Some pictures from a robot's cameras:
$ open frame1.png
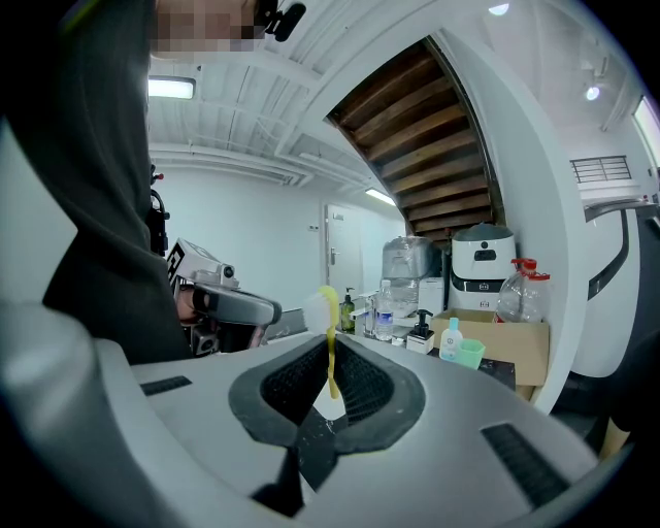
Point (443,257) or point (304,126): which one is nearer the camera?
point (304,126)
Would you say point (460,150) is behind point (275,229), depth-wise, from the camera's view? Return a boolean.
false
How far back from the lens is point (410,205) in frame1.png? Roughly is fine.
roughly 7 feet
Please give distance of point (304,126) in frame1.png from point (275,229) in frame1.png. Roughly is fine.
roughly 5 feet
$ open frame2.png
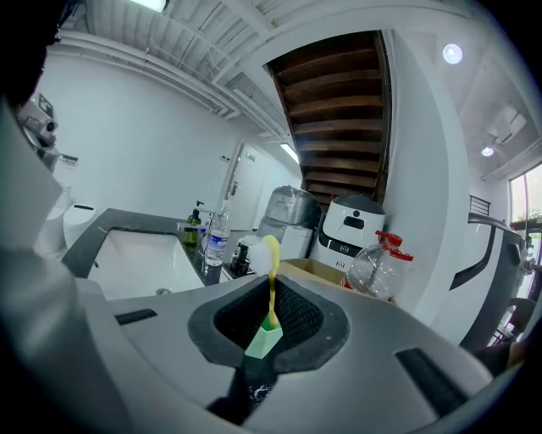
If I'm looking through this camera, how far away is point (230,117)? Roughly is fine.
roughly 6 feet
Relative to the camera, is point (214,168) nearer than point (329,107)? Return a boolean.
false
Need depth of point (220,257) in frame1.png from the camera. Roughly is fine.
roughly 6 feet
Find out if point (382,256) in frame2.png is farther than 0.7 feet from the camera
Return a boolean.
true
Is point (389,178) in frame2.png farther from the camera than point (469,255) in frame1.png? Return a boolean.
true
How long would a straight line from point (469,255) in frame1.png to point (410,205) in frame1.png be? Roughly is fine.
roughly 4 feet
